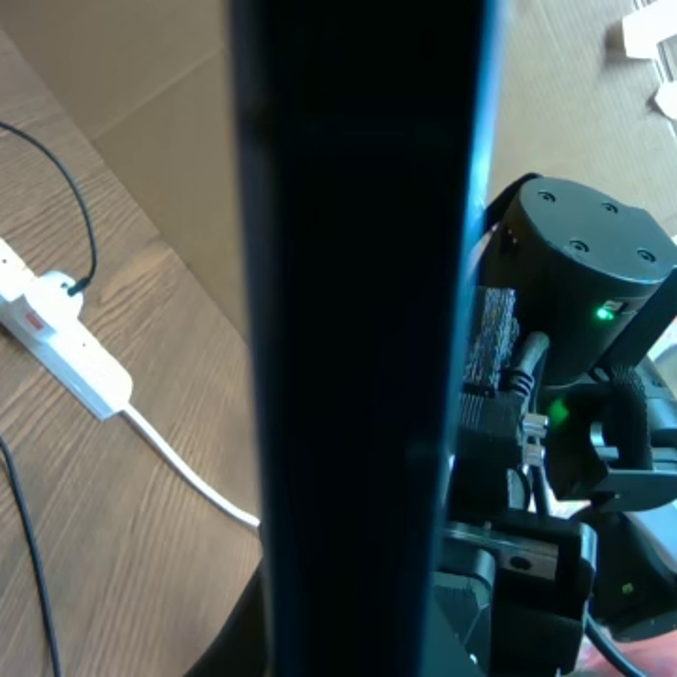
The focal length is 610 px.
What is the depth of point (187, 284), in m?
0.94
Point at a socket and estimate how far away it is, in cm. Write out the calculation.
Location: (25, 298)
Opposite edges: (27, 346), (78, 296)
Size in pixels = √((78 - 27)² + (346 - 296)²) = 71 px
Actual size ≈ 6.6 cm
Distance = focal length × actual size / size in pixels = 610 × 6.6 / 71 = 56.7 cm
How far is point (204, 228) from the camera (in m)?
0.94
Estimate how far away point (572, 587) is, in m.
0.18
